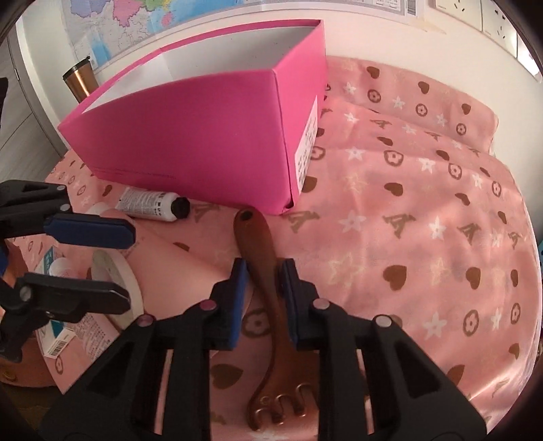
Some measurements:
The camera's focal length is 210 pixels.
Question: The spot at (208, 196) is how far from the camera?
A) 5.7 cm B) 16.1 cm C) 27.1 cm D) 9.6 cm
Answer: B

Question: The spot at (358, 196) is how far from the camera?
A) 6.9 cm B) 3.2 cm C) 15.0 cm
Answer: C

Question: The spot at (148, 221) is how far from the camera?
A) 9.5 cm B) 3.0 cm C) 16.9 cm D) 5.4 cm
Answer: C

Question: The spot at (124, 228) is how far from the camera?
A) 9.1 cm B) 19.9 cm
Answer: A

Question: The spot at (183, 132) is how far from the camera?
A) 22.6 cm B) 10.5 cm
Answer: B

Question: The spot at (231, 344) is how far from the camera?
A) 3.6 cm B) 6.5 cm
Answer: B

